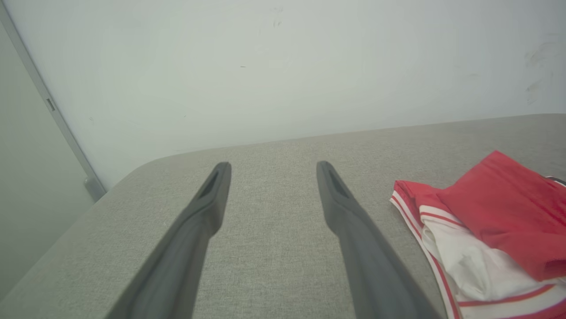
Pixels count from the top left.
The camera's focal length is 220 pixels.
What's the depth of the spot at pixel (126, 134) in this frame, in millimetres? About 709 mm.
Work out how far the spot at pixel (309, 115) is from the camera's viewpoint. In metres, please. About 0.67 m.
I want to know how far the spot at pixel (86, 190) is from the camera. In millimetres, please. About 749 mm.
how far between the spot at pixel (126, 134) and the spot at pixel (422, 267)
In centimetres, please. About 85 cm.
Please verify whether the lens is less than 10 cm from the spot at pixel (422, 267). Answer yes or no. No.
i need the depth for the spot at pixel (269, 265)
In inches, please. About 9 in.
